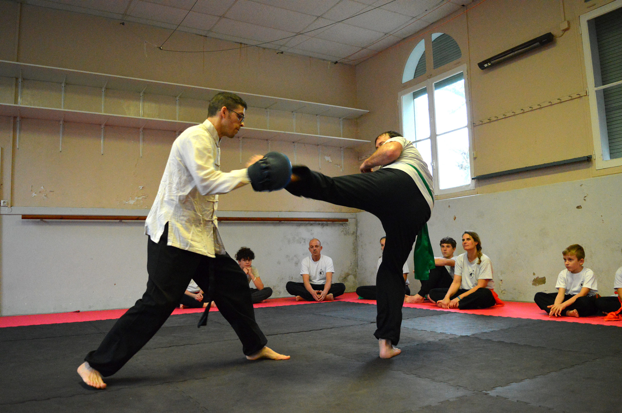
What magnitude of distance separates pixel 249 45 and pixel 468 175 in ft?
13.1

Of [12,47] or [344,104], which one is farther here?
[344,104]

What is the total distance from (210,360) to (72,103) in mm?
4809

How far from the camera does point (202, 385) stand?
6.59ft

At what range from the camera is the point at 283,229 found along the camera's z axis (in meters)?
7.14

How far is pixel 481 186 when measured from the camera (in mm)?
5941

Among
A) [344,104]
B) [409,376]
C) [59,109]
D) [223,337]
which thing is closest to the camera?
[409,376]

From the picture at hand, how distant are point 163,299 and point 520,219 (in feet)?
15.2

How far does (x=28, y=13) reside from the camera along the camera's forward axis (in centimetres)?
573

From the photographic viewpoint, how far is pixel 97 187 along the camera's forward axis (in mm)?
5930

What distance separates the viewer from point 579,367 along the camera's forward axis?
2.16 metres

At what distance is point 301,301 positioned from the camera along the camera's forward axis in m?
6.18

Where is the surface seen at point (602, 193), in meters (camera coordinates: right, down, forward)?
(3.02, -0.14, 4.61)

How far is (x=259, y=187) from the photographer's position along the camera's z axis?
185 cm

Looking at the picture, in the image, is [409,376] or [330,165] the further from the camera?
[330,165]

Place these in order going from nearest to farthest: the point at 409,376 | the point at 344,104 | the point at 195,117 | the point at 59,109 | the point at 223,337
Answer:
the point at 409,376 → the point at 223,337 → the point at 59,109 → the point at 195,117 → the point at 344,104

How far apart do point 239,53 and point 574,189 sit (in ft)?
16.9

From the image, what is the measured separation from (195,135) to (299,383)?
1.26 meters

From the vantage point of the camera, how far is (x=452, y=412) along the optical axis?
5.25 ft

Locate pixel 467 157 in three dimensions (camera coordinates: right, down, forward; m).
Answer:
(2.19, -0.68, 6.23)

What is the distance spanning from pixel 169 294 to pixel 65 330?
7.82 ft

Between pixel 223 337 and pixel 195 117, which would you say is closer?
pixel 223 337

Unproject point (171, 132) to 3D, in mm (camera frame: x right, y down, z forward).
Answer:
(-2045, -1095, 6527)
